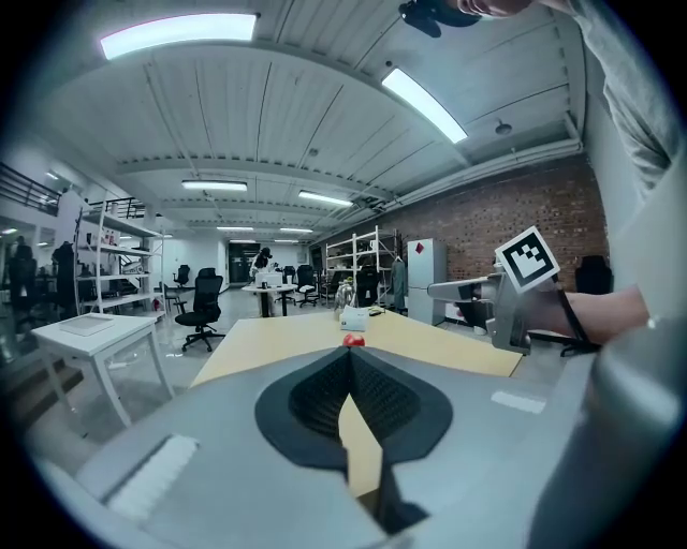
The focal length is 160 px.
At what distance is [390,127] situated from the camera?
5.351 feet

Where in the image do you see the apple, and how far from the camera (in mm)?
[351,339], 511 mm

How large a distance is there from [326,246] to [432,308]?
376.1 centimetres

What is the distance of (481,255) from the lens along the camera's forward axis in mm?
2174

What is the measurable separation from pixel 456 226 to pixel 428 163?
1.222 m

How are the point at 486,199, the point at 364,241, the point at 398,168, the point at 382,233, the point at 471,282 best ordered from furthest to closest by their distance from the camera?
the point at 364,241 → the point at 382,233 → the point at 398,168 → the point at 486,199 → the point at 471,282

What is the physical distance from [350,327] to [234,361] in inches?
20.46

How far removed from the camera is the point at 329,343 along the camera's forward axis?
64.2cm

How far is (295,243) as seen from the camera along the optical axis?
5488 millimetres

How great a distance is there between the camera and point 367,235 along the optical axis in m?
3.729

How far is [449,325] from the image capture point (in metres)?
2.470

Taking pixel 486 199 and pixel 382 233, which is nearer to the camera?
pixel 486 199

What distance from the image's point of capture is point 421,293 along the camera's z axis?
2595mm

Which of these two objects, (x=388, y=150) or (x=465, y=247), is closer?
(x=388, y=150)

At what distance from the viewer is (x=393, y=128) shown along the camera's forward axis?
1.644 m

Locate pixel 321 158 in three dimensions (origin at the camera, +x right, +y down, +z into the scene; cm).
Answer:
(-38.5, -184.3, 229.9)

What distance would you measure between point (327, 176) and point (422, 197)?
1.919 metres

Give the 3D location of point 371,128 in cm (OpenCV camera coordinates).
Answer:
(34.4, -185.5, 167.0)
